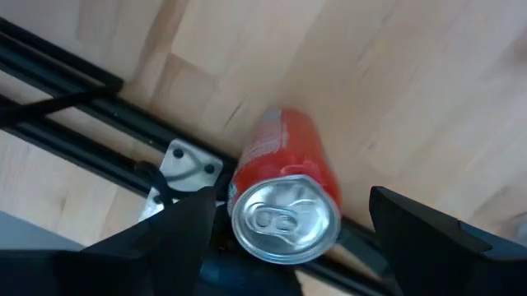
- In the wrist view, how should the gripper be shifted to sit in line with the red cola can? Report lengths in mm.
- left 1mm; down 16mm
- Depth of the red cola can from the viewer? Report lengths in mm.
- 134mm
